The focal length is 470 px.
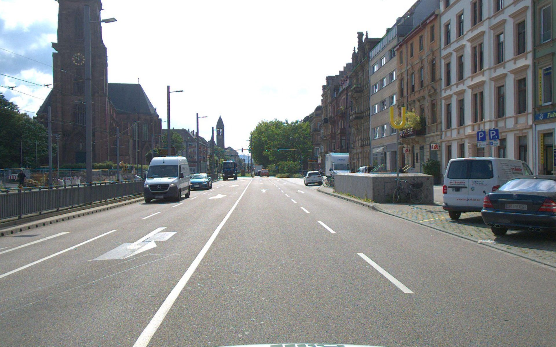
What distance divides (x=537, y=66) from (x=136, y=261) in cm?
2769

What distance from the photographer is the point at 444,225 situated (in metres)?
13.9

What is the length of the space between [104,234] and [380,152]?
54159 mm

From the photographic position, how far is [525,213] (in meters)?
10.7

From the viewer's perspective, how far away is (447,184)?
15.6 meters

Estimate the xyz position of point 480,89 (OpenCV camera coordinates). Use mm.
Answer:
(14784, -5768, 34860)

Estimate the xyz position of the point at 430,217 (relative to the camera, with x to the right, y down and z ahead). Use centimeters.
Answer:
(518, 155, 1635)

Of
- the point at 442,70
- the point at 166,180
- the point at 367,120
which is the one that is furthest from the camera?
the point at 367,120

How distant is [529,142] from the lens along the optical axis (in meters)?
29.0

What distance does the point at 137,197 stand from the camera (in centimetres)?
2910

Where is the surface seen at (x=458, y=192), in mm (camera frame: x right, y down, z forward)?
(5763, 675, 15307)

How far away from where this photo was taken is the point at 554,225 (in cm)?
1099

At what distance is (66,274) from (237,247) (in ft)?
10.8

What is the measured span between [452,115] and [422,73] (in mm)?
8657

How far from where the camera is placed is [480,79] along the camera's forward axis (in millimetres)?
34847

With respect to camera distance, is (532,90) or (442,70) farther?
(442,70)

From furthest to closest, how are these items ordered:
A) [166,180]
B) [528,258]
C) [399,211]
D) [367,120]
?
[367,120] → [166,180] → [399,211] → [528,258]

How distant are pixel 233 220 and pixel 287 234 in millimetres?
3847

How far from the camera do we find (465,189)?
15.0m

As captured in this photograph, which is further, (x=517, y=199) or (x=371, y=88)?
(x=371, y=88)

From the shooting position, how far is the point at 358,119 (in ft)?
245

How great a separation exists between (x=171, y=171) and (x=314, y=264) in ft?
75.8

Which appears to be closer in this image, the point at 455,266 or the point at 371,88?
the point at 455,266
